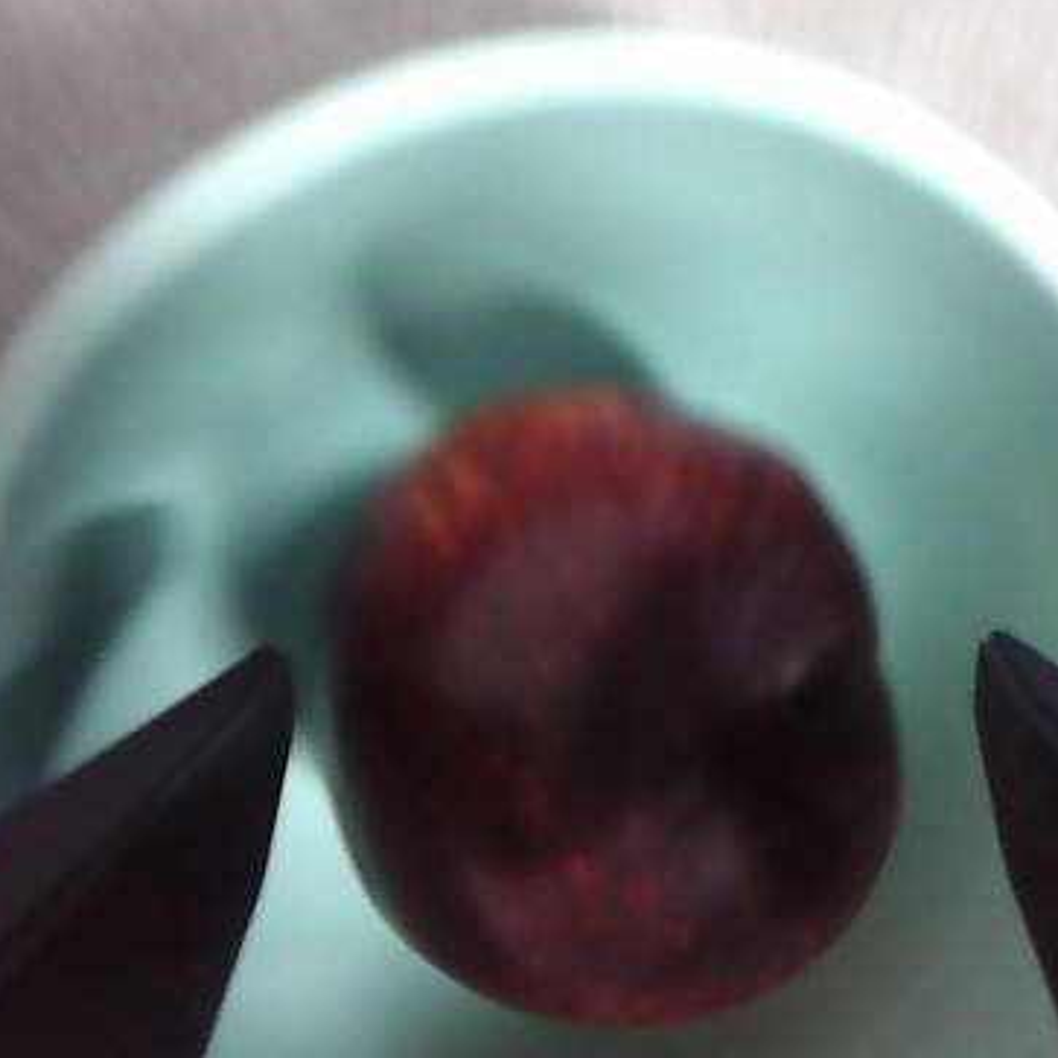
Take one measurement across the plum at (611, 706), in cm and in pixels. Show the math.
Real size ≈ 4.8 cm
Endpoints: (337, 725), (884, 689)
Size in pixels = √((884 - 337)² + (725 - 689)²) = 548 px
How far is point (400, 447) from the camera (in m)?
0.16
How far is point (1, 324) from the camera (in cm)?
15.7
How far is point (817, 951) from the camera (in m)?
0.12
